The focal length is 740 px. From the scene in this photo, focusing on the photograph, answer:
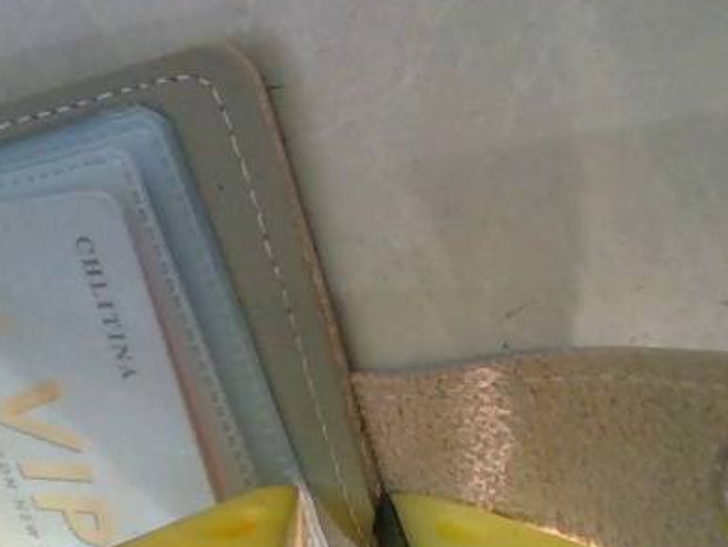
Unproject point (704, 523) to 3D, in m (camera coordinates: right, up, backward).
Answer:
(0.033, -0.024, -0.073)

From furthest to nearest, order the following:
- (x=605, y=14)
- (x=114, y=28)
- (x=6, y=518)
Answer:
(x=6, y=518) → (x=114, y=28) → (x=605, y=14)

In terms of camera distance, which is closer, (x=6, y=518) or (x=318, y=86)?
(x=318, y=86)

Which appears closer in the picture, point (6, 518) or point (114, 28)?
point (114, 28)

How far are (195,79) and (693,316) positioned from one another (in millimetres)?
55

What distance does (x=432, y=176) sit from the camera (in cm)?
7.3

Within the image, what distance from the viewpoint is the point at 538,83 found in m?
0.065

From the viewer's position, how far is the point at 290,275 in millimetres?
81

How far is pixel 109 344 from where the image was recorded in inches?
3.58

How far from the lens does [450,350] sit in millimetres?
80

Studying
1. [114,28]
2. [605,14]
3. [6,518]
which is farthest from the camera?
[6,518]

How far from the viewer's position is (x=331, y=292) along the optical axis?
84 millimetres

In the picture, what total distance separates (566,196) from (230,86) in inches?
1.41

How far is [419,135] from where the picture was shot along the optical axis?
72mm

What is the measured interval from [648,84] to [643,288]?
1.9 centimetres

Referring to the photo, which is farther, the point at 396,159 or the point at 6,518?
the point at 6,518

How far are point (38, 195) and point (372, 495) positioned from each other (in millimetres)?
54

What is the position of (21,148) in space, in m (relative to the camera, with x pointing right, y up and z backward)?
(-0.043, 0.016, -0.089)

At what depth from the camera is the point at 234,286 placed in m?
0.084

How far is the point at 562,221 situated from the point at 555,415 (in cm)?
2.1

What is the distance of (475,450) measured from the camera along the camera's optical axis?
0.083 meters

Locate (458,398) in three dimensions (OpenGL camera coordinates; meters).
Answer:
(0.010, -0.014, -0.082)
